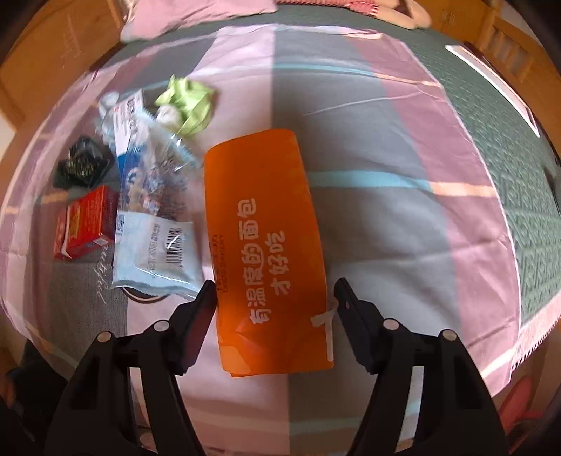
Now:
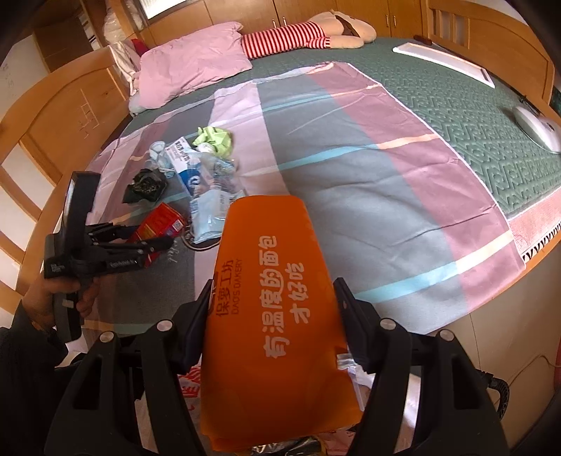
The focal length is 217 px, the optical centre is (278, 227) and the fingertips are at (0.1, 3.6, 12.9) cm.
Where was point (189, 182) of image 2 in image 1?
[126, 177]
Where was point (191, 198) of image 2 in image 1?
[121, 205]
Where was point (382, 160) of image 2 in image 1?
[432, 217]
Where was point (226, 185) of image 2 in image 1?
[170, 201]
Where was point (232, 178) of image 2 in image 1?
[191, 182]
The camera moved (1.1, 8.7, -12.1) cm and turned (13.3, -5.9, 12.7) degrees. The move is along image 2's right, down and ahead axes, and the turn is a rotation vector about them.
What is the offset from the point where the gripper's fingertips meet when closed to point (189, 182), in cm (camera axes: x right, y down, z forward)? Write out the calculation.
In image 1: (126, 177)
Lens distortion: significant, but it mostly cancels in the depth
Without the rotation = (126, 177) rotated by (-13.3, 5.9, -12.7) degrees = (157, 259)
Shift in y = 259 - 182 = 77 px
Pixels from centre = 259 - 227 = 32 px
Depth = (focal length × move down - pixels from centre × move ahead) / shift = (217 × 8.7 - 32 × (-12.1)) / 77 = (1887.9 - (-387.2)) / 77 = 2275.1 / 77 = 29.5 cm
Right of the camera ≈ -13.1 cm
Down from the camera ≈ -6.7 cm
From the fingertips = (right, down, depth) - fingertips = (-13.1, -6.7, 29.5) - (0.1, 3.6, 12.9) = (-13.2, -10.3, 16.6) cm
Between the fingers? no
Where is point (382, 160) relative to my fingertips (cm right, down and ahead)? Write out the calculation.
In image 1: (432, 217)
Lens distortion: too large to triangulate
Depth ≈ 26.7 cm
Right of the camera ≈ 14.5 cm
Down from the camera ≈ -9.3 cm
From the fingertips = (right, down, depth) - fingertips = (14.5, -9.3, 26.7) - (0.1, 3.6, 12.9) = (14.4, -12.9, 13.8) cm
Between the fingers? no
